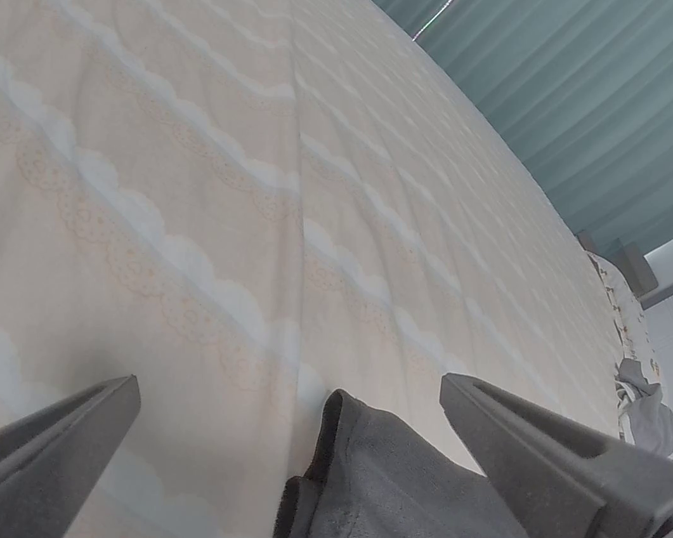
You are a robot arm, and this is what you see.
1. Compute the depth of the surface at <493, 103> in camera coordinates. Give it in centimetres. Just the number.
131.6
2. What is the direct line distance between the surface at <44, 193> and the surface at <341, 431>, in centimetres? Just the number.
15.7
3. Determine whether the surface at <42, 16> is located at a distance greater than 5 centimetres from the camera.
Yes.
4. The surface at <143, 462> is less than 20 centimetres from camera, true?
Yes.
5. Say the depth of the surface at <57, 142>. Give it in centimetres. Just the number.
10.3
6. Which is the far one, the surface at <341, 431> or the surface at <44, 193>?
surface at <341, 431>
